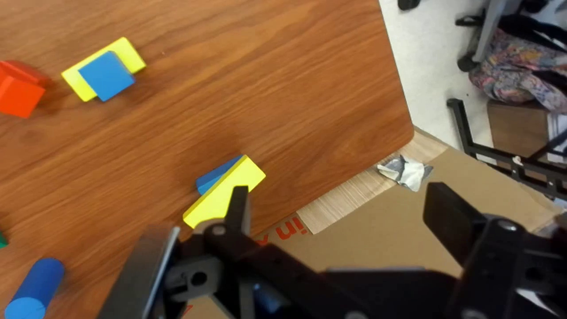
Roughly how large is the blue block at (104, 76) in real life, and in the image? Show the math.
True span ≈ 3.0 cm
Edges: (90, 86), (123, 65)
Span in pixels = √((123 − 90)² + (86 − 65)²) = 39 px
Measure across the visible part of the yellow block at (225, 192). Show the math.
True span ≈ 8.7 cm
Edges: (191, 227), (255, 164)
Span in pixels = √((255 − 191)² + (227 − 164)²) = 90 px
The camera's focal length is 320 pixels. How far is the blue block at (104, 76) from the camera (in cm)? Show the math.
Distance = focal length × true span / span in pixels = 320 × 3.0 / 39 = 24.6 cm
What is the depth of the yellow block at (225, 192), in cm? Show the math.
Distance = focal length × true span / span in pixels = 320 × 8.7 / 90 = 30.9 cm
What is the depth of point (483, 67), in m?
1.264
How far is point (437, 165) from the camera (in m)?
0.395
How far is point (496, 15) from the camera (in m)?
1.135
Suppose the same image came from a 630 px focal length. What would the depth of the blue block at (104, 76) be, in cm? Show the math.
Distance = focal length × true span / span in pixels = 630 × 3.0 / 39 = 48.5 cm
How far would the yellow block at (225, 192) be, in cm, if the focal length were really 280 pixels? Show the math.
Distance = focal length × true span / span in pixels = 280 × 8.7 / 90 = 27.1 cm
